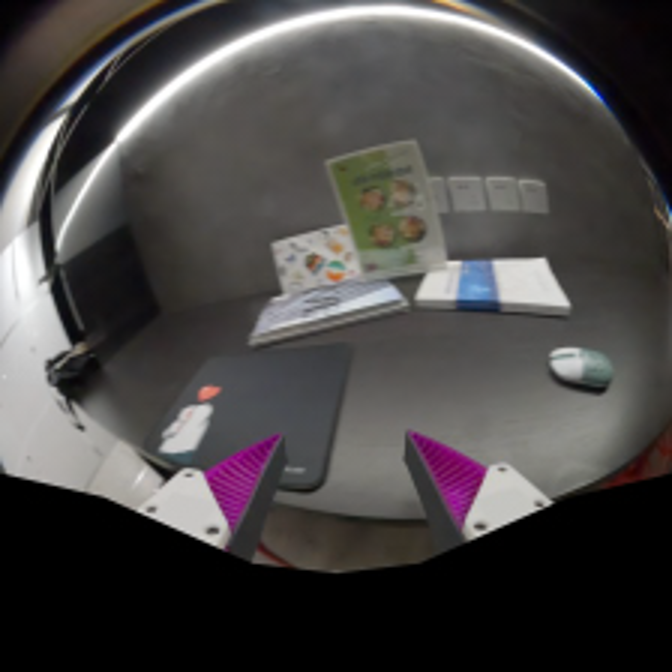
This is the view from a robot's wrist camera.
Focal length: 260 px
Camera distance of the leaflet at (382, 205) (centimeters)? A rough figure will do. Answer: 52 centimeters.
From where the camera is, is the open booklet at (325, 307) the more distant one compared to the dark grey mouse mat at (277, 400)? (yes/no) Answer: Yes.
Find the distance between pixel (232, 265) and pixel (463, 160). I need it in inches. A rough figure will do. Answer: 29 inches.
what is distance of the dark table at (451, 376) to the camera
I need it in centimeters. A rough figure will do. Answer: 30 centimeters.
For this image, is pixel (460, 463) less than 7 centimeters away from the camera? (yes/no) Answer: No.
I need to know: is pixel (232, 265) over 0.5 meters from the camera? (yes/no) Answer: Yes.
